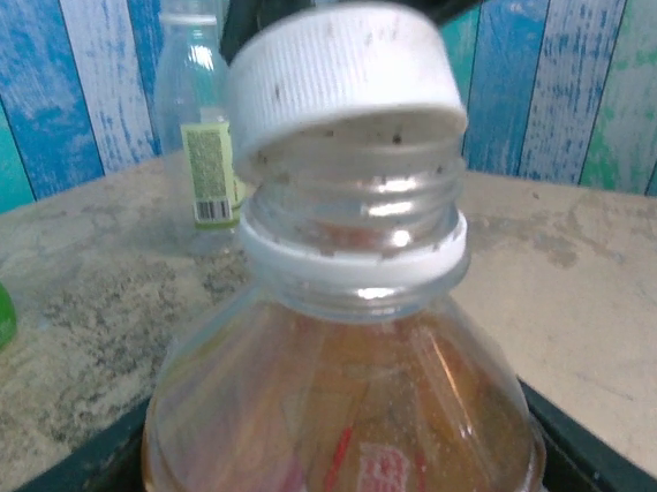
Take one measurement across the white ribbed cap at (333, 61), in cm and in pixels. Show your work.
True span ≈ 1.9 cm
Edge pixels: (321, 7), (351, 141)
Span in pixels = √((351 - 321)² + (141 - 7)²) = 137 px
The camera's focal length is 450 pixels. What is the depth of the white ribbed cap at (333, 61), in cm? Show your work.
Distance = focal length · true span / span in pixels = 450 · 1.9 / 137 = 6.2 cm
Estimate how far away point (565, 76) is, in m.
0.57
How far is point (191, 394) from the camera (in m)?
0.07
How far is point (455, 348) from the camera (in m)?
0.07
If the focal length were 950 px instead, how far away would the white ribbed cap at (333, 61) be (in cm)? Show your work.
Distance = focal length · true span / span in pixels = 950 · 1.9 / 137 = 13.2 cm
